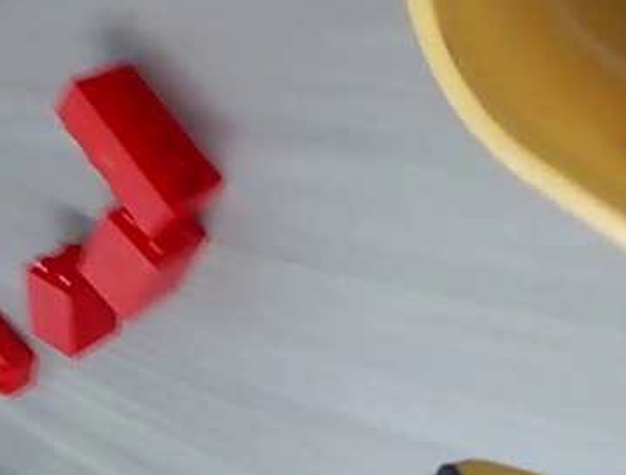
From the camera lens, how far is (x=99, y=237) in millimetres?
282

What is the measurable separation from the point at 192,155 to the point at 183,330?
8.9cm

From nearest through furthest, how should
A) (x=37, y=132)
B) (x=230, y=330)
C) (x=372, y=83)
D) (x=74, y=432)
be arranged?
(x=372, y=83), (x=230, y=330), (x=37, y=132), (x=74, y=432)

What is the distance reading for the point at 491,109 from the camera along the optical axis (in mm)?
147

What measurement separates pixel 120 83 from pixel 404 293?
0.133m

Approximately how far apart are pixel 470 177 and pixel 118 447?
27.1cm

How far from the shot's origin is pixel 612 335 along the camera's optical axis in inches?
8.64

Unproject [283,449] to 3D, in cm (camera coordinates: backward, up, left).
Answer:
(-32.2, -9.5, 1.1)

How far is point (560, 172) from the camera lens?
0.142 m

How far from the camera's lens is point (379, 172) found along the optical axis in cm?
24.3

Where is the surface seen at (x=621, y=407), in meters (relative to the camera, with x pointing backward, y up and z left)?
(-0.227, -0.059, -0.104)

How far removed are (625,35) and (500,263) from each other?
83 mm

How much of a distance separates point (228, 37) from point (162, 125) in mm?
45

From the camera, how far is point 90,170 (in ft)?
1.051

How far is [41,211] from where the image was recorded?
352 millimetres

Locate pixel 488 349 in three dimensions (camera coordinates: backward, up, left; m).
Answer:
(-0.246, -0.039, -0.060)

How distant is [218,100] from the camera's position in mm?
267

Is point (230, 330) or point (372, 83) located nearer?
point (372, 83)

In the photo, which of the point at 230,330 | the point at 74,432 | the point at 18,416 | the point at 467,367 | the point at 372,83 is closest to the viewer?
the point at 372,83

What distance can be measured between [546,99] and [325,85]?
96mm

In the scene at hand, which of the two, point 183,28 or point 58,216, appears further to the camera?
point 58,216

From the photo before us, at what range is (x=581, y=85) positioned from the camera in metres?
0.176
